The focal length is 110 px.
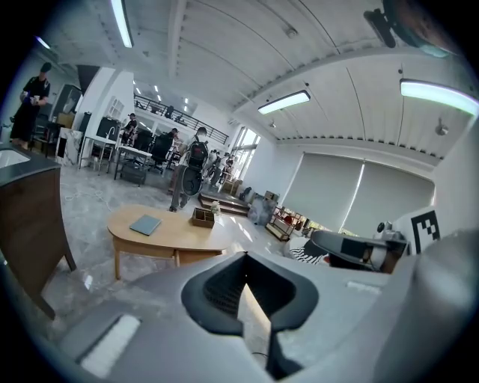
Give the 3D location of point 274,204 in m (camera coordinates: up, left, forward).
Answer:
(-0.303, -0.837, 3.026)

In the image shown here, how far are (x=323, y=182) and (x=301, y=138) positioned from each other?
1450mm

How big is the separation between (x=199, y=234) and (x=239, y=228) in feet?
5.188

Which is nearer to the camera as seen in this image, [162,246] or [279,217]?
[162,246]

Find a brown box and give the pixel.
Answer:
[202, 217]

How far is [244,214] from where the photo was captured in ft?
10.910

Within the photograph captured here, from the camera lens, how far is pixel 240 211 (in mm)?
3316

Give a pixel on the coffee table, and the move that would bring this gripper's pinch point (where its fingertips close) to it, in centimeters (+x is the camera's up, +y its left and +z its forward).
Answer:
[169, 236], offset (-23.6, 51.9, 54.7)

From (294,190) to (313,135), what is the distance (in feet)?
5.253

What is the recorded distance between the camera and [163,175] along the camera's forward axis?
109.26 inches

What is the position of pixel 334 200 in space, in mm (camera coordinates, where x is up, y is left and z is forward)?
(-165, -2076, 2157)

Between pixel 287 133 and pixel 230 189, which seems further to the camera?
pixel 230 189

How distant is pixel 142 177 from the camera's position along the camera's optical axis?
2.139 meters

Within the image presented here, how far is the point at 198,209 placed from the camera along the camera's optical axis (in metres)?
1.035

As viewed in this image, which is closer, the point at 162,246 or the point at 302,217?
the point at 162,246

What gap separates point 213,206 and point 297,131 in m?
3.051

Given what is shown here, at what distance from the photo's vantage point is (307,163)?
2908 millimetres

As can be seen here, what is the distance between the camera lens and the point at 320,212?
236.1cm

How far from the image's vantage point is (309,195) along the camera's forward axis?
2.670 meters
